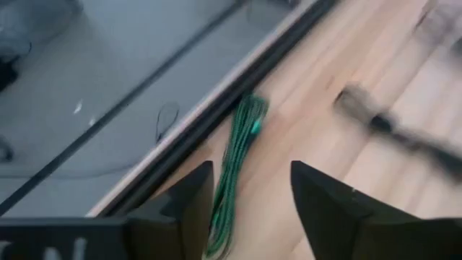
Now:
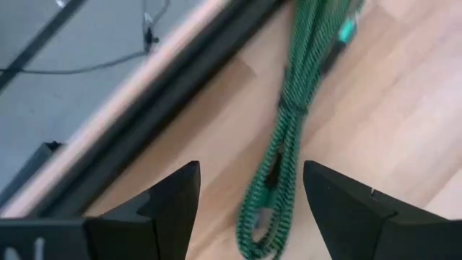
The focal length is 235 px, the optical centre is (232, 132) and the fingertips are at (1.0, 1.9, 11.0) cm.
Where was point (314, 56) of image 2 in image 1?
[241, 141]
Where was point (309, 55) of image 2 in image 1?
[238, 140]
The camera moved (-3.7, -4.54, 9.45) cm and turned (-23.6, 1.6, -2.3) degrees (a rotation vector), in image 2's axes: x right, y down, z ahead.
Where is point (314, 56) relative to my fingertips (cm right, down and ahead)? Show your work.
In image 1: (241, 141)
Lens distortion: small
Without the rotation = (241, 141) rotated by (23.6, -1.6, 2.3) degrees = (236, 40)
Shift in x = 236 - 314 = -78 px
Pixels from centre = 236 - 232 = 4 px
Depth = (focal length * move right - pixels from centre * move ahead) / shift = (235 * (-3.7) - 4 * 9.45) / (-78) = (-869.5 - 37.8) / (-78) = -907.3 / (-78) = 11.6 cm
Right of the camera = (x - centre x) * depth / focal length = (314 - 232) * 11.6 / 235 = 4.0 cm
Down from the camera = (y - centre y) * depth / focal length = (56 - 132) * 11.6 / 235 = -3.8 cm
Offset = (right, down, depth) - fingertips = (4.0, -3.8, 11.6) - (1.0, 1.9, 11.0) = (3.0, -5.7, 0.6) cm
Would the fingertips close on that exact spot? no
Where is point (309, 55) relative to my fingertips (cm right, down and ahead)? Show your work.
In image 1: (238, 140)
Lens distortion: small
Without the rotation = (238, 140) rotated by (23.6, -1.6, 2.3) degrees = (233, 39)
Shift in x = 233 - 309 = -76 px
Pixels from centre = 233 - 232 = 1 px
Depth = (focal length * move right - pixels from centre * move ahead) / shift = (235 * (-3.7) - 1 * 9.45) / (-76) = (-869.5 - 9.45) / (-76) = -878.95 / (-76) = 11.6 cm
Right of the camera = (x - centre x) * depth / focal length = (309 - 232) * 11.6 / 235 = 3.8 cm
Down from the camera = (y - centre y) * depth / focal length = (55 - 132) * 11.6 / 235 = -3.8 cm
Offset = (right, down, depth) - fingertips = (3.8, -3.8, 11.6) - (1.0, 1.9, 11.0) = (2.8, -5.7, 0.6) cm
Would the fingertips close on that exact spot? no
